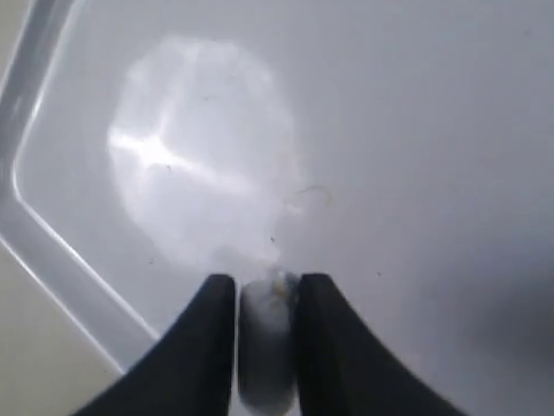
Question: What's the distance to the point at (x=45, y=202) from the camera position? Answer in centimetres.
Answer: 24.5 cm

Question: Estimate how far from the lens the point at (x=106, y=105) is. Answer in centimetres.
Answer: 22.4 cm

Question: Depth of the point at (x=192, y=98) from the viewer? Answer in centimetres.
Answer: 20.0 cm

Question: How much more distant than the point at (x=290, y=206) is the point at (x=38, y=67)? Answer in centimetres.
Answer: 6.2 cm

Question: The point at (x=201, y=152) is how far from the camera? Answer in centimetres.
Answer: 19.8 cm

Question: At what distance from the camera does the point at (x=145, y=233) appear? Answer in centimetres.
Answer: 21.4 cm

